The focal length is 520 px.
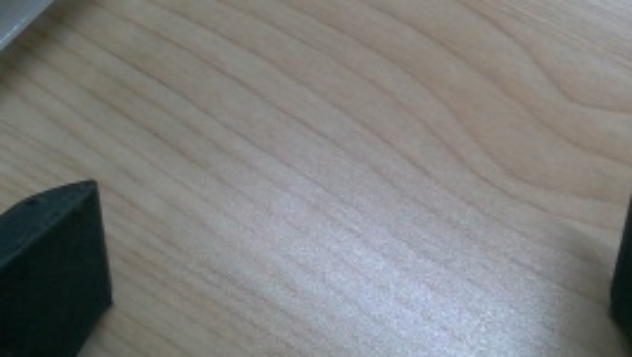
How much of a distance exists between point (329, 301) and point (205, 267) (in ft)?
0.095

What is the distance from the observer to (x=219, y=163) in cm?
12.8

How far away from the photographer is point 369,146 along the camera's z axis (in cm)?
13.0

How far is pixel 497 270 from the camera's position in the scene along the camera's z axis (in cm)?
11.8

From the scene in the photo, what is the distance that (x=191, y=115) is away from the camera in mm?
133

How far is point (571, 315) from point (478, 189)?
0.034 m

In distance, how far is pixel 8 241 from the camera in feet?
0.224

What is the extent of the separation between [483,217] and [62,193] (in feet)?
0.296

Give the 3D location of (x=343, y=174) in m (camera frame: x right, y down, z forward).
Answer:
(0.007, -0.001, 0.127)

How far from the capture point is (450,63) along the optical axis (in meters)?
0.139

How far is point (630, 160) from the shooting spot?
12.8 cm

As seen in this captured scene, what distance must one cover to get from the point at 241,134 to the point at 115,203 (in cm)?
3.5

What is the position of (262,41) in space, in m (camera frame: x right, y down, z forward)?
(-0.015, -0.038, 0.141)

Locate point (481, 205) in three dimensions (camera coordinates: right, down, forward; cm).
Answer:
(3.9, 0.7, 12.4)

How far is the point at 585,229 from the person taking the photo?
4.78 inches

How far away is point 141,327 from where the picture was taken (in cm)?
11.3

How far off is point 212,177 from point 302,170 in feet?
0.073

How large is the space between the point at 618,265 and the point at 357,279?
5.2 cm
